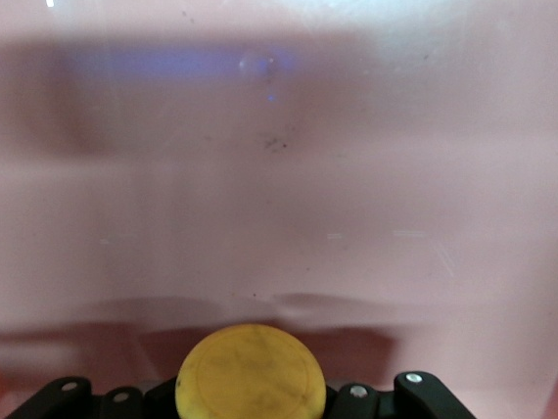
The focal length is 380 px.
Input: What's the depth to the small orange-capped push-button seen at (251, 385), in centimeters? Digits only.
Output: 9.5
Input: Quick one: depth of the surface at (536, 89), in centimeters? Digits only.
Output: 10.2
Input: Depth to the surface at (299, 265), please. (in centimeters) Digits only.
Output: 12.6
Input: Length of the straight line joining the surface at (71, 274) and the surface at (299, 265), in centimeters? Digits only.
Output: 8.0
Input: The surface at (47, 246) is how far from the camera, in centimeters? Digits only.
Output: 12.7
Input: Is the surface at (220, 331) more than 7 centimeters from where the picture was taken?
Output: yes
